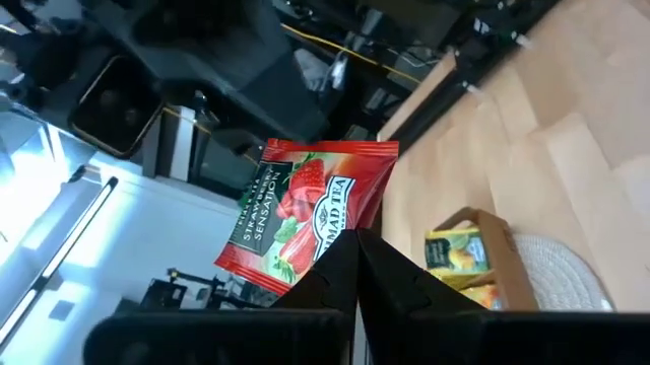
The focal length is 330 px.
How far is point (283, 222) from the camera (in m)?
0.136
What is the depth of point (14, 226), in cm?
366.5
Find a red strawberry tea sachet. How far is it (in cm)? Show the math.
Location: (319, 181)
Endpoints: (272, 290), (338, 141)
Apparent span = sqrt((338 - 272)^2 + (290 - 141)^2) = 163 px
True span ≈ 6.4 cm
Distance = focal length * true span / apparent span = 330 * 6.4 / 163 = 13.0 cm
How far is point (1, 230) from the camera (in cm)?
354.6
